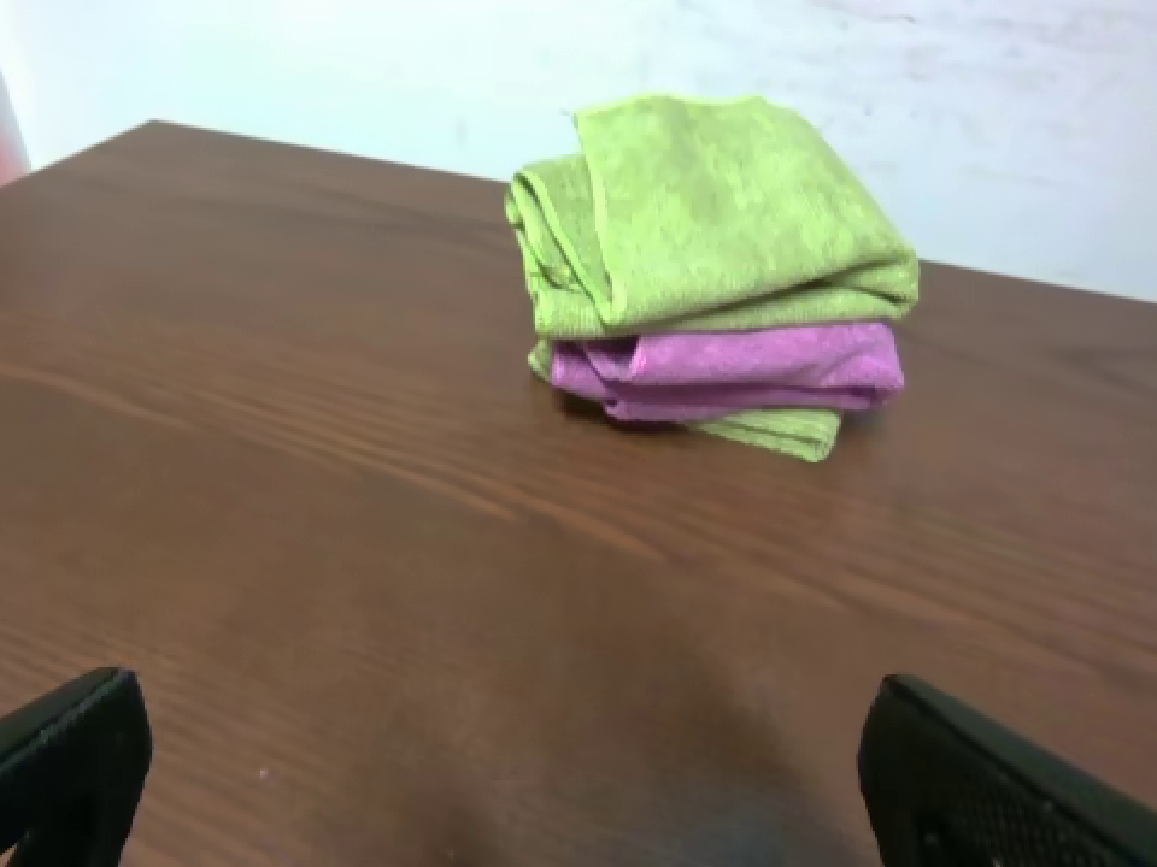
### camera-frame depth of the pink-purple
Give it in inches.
about 12.8 inches

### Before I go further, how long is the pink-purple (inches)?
about 5.8 inches

